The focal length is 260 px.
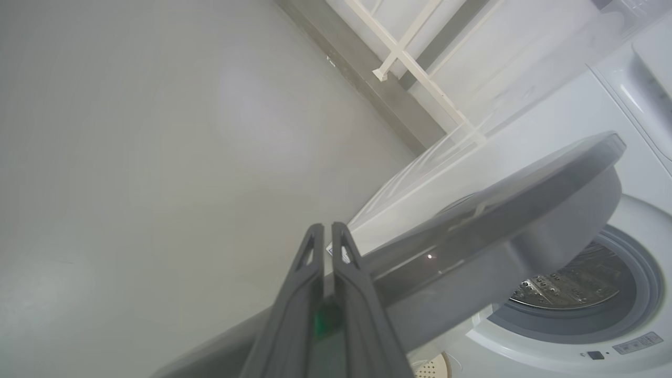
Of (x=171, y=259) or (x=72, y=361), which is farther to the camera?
(x=171, y=259)

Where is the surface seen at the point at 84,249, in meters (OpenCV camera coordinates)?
(-0.533, 0.142, 0.519)

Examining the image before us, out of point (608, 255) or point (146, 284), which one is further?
point (146, 284)

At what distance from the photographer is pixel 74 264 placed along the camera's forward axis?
499 mm

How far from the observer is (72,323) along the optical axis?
0.454 metres

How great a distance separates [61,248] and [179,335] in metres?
0.306

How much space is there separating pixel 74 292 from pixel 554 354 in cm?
99.6

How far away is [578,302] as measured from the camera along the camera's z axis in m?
0.436

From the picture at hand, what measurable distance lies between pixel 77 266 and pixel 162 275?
0.160m

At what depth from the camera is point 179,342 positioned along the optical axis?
1.721 feet

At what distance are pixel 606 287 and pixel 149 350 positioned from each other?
2.757 feet

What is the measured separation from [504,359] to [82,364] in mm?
884

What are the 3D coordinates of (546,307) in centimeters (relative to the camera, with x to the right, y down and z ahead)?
(42.3, 24.7, 48.4)

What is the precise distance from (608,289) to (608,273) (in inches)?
1.46

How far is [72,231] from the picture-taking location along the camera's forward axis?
20.59 inches

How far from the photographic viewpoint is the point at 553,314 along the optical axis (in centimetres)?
47.9

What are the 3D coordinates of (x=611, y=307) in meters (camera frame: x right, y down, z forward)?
(0.465, 0.208, 0.394)

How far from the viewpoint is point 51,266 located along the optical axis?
478 millimetres

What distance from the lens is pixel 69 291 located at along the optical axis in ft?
1.556

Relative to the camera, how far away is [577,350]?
47.7 centimetres
